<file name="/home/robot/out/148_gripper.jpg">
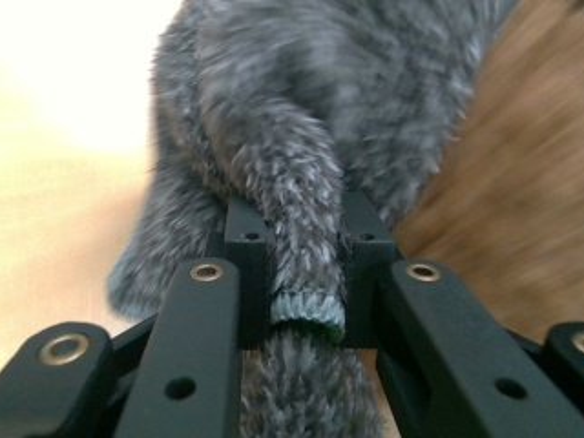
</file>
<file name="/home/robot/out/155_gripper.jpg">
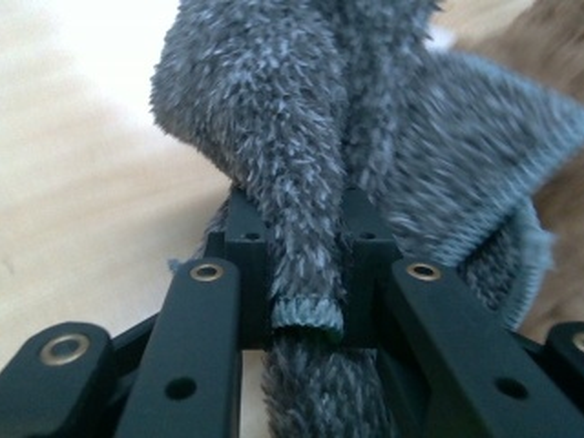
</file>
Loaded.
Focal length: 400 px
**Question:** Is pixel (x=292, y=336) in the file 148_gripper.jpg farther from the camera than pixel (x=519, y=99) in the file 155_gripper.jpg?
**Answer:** no

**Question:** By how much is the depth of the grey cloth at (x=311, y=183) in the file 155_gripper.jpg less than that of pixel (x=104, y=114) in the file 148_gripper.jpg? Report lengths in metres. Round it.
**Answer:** 0.15 m

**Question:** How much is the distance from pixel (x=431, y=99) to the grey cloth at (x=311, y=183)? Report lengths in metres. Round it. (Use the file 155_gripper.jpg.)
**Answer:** 0.06 m

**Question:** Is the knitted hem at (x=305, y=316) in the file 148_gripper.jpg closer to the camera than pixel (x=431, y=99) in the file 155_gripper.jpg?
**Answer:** yes

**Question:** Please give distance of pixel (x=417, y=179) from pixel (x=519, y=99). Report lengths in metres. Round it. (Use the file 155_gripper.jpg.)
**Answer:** 0.04 m

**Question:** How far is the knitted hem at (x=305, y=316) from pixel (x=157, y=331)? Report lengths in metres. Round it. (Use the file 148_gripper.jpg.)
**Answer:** 0.03 m

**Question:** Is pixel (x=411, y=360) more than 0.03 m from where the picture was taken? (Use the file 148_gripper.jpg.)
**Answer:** yes

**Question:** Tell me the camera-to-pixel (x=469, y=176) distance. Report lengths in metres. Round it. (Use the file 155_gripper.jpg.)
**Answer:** 0.12 m

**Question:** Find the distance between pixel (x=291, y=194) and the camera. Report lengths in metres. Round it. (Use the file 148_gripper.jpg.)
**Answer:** 0.09 m

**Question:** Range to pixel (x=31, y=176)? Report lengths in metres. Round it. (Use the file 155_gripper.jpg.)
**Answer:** 0.21 m

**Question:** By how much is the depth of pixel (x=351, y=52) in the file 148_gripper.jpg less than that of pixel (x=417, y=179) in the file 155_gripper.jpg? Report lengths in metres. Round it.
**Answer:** 0.02 m

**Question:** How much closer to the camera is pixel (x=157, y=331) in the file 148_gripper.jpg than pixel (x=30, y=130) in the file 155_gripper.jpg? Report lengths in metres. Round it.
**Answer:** 0.17 m

